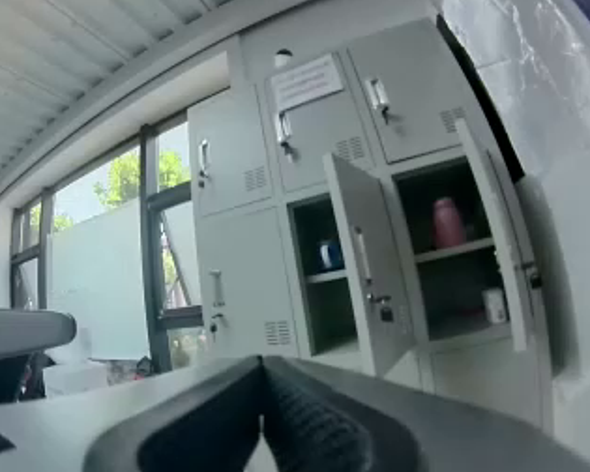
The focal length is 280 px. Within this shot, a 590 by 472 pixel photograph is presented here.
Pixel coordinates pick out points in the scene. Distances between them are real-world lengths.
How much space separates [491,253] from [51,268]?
11.625 ft

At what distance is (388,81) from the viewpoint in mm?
744

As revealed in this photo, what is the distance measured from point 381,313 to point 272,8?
5.976ft

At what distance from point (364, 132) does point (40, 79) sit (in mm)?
2507

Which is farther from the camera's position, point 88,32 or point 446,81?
point 88,32

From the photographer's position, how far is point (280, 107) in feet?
2.765

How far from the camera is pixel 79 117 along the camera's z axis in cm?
184.3

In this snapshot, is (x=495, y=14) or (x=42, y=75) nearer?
(x=495, y=14)

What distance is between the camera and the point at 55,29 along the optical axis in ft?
3.967

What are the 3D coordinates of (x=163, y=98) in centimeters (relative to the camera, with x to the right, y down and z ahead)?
(-96.9, -102.8, 182.9)

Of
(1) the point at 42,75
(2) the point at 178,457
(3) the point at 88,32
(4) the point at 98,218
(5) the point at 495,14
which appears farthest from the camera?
(4) the point at 98,218

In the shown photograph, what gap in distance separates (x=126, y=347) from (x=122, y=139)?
1775 millimetres

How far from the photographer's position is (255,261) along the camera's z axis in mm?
799

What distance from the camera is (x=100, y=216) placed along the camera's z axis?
85.34 inches

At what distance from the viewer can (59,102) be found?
1815 millimetres

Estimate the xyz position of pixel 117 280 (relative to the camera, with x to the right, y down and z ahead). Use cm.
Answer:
(-141.1, 37.1, 199.8)

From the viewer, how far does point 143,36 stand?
154.7 centimetres

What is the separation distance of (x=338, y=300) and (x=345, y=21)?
1471 millimetres

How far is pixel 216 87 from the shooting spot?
1864 mm

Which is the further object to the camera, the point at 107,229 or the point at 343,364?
the point at 107,229

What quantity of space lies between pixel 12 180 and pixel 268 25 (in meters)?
3.337

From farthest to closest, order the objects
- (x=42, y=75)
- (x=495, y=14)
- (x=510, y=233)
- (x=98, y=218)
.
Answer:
1. (x=98, y=218)
2. (x=42, y=75)
3. (x=495, y=14)
4. (x=510, y=233)

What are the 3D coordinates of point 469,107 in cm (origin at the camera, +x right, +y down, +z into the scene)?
(47.6, -33.6, 66.4)
